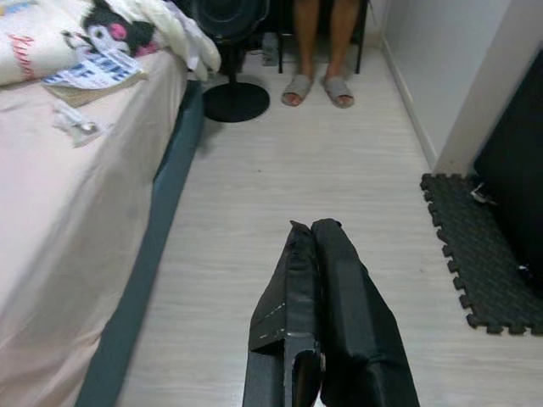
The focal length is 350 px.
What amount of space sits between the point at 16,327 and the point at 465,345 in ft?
3.026

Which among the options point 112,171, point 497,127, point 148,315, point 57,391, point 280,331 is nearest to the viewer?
point 280,331

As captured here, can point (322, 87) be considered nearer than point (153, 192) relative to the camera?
No

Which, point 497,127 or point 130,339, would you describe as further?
point 497,127

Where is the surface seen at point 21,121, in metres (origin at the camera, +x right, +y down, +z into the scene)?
(-0.550, -0.178, 0.748)

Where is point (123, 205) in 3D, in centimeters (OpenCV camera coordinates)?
(-34.2, 0.4, 78.1)

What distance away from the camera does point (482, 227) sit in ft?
3.437

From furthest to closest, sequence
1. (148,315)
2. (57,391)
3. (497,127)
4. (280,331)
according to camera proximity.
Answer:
(497,127)
(148,315)
(57,391)
(280,331)

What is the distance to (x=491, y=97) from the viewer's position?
3.326 feet

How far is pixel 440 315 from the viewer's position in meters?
0.889

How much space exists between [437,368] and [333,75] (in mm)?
1223

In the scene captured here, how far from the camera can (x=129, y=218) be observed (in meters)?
0.806

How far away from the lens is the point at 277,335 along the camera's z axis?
65mm

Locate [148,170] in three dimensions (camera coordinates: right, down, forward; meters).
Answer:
(-0.329, -0.086, 0.902)

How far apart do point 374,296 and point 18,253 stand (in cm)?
63.4

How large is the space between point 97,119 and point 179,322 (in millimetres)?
531

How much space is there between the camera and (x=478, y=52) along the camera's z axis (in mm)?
981

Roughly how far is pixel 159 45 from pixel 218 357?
0.857 meters

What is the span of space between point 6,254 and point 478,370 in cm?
98.5

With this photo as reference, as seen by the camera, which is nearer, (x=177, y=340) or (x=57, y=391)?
(x=57, y=391)

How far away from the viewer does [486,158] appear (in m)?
1.122

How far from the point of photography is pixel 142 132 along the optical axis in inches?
33.61

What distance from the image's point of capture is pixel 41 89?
825mm
